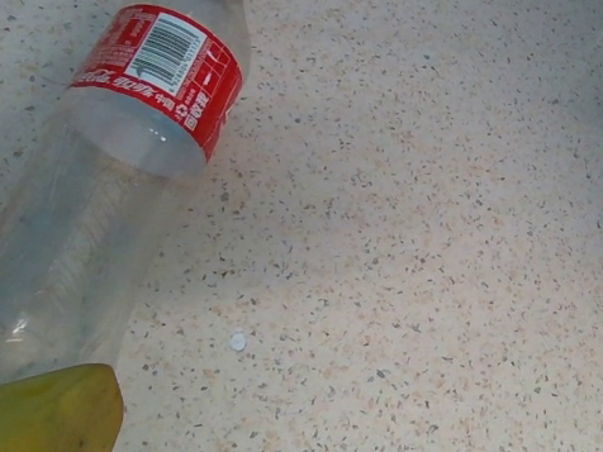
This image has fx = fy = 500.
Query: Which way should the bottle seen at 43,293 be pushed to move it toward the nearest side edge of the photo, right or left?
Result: left
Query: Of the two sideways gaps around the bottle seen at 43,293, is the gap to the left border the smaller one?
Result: yes
